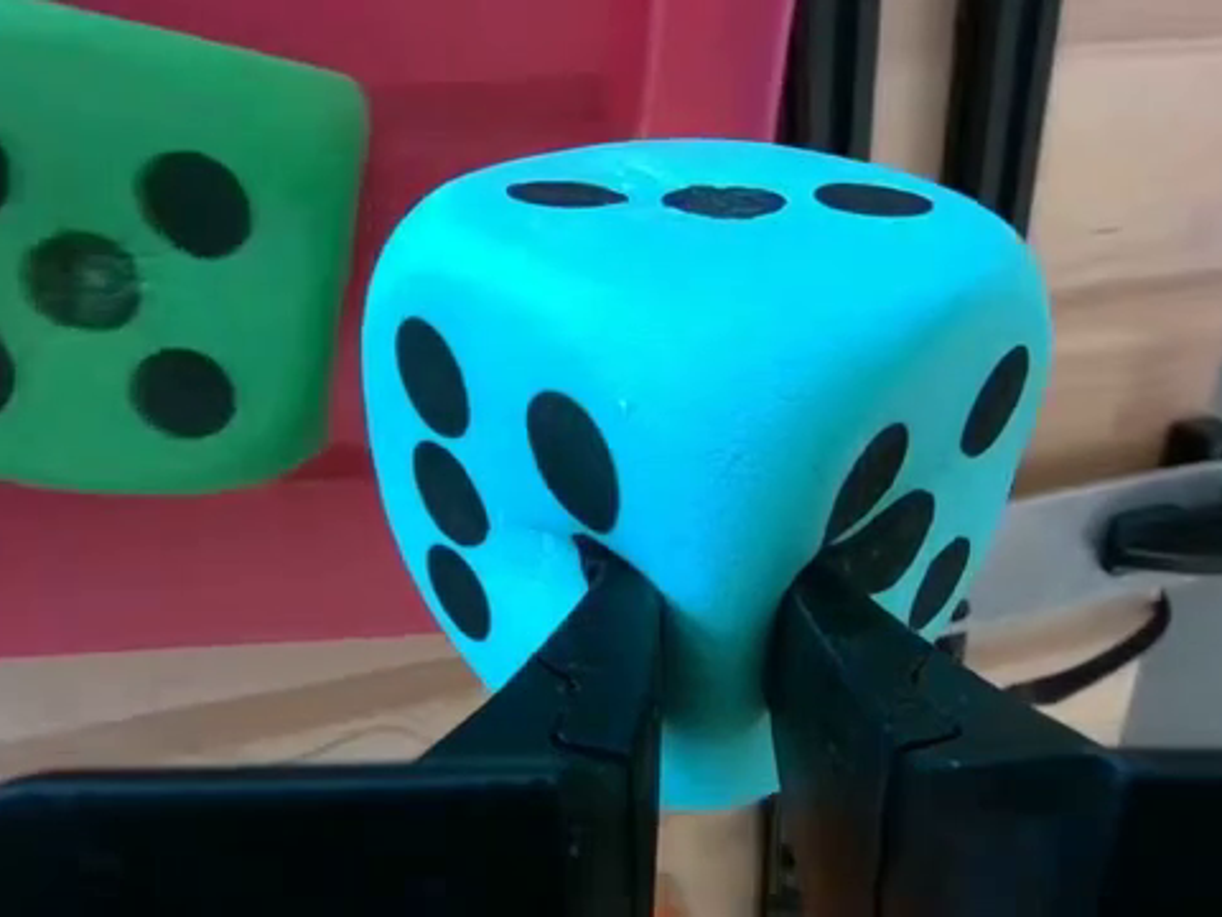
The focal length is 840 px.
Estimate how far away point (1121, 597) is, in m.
0.345
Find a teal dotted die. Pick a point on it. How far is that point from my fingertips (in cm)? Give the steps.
Where the fingertips would meet: at (727, 597), depth ~ 10.9 cm
Teal dotted die: at (709, 332), depth ~ 8.6 cm
Ahead = object depth - fingertip depth = 8.6 - 10.9 = -2.3 cm
Right of the fingertips ~ -0.4 cm
Down from the fingertips ~ -3.1 cm
Straight-line distance = sqrt(ahead**2 + right**2 + down**2) = sqrt((-2.3)**2 + (-0.4)**2 + (-3.1)**2) = 3.9 cm
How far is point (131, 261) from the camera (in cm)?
13.5
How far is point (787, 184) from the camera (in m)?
0.127
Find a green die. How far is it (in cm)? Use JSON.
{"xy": [98, 166], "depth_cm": 12.8}
